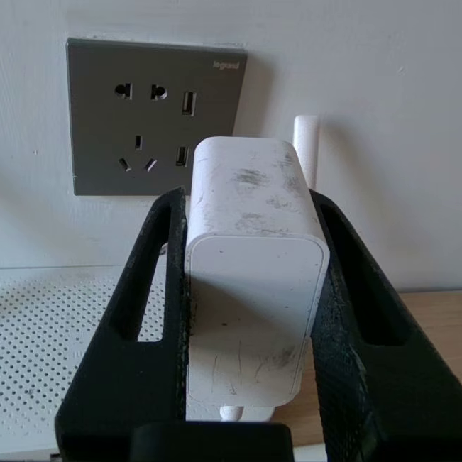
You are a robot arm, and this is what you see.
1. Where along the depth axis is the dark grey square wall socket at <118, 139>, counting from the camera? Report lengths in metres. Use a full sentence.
The distance from the camera to the dark grey square wall socket at <118, 139> is 0.255 m.
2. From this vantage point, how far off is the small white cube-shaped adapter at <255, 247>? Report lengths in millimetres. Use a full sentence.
The camera sees the small white cube-shaped adapter at <255, 247> at a depth of 92 mm.
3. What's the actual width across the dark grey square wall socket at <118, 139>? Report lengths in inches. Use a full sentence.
The physical width of the dark grey square wall socket at <118, 139> comes out to 3.5 in.
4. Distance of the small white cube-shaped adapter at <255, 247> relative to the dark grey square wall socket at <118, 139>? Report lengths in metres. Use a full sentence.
The actual distance between the dark grey square wall socket at <118, 139> and the small white cube-shaped adapter at <255, 247> is close to 0.180 m.
